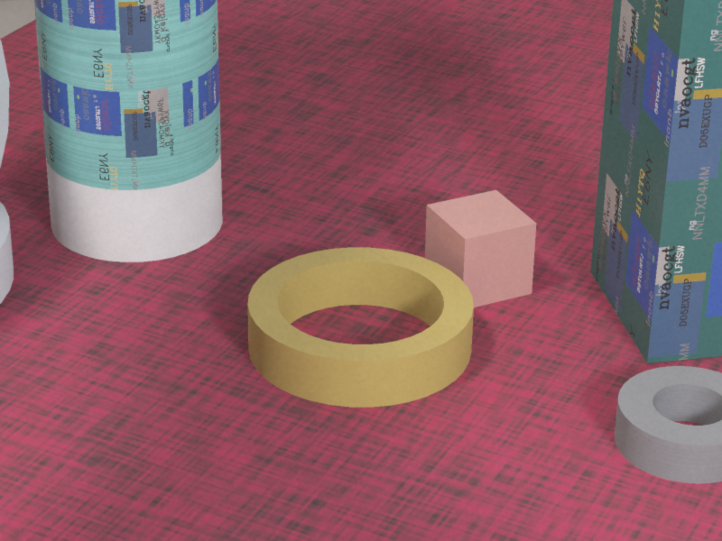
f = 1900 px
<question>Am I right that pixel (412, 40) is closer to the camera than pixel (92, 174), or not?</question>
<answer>No</answer>
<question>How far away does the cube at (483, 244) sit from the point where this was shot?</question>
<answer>It's about 89.4 cm away.</answer>
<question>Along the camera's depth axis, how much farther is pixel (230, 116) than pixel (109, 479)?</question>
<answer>Pixel (230, 116) is 31.4 cm farther back.</answer>
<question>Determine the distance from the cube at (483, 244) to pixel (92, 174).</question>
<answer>It comes to 19.3 cm.</answer>
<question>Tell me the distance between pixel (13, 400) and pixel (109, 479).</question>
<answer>Best guess: 7.6 cm.</answer>
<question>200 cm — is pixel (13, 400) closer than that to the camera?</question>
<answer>Yes</answer>
